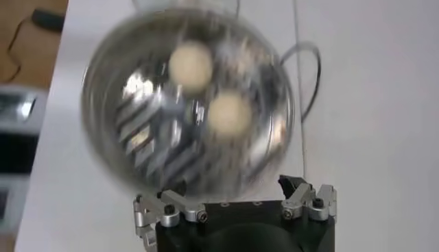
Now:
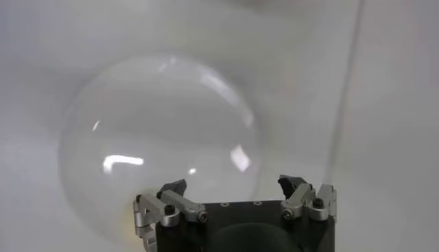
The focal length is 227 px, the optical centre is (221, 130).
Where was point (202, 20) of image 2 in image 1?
hidden
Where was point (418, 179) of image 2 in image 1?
out of view
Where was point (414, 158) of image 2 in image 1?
out of view
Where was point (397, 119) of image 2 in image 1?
[359, 241]
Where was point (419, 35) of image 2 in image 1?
[355, 163]
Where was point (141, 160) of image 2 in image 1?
out of view
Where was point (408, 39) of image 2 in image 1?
[347, 169]
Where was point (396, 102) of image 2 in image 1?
[353, 226]
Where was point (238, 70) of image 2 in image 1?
hidden
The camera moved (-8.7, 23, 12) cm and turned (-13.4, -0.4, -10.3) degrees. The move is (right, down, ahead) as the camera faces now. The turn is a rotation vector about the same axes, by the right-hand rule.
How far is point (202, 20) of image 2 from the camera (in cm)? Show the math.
Same point in image 1: hidden, so can't triangulate
Estimated depth ~ 40.2 cm
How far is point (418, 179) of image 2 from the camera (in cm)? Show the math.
Same point in image 1: out of view, so can't triangulate
Estimated depth ~ 53.5 cm
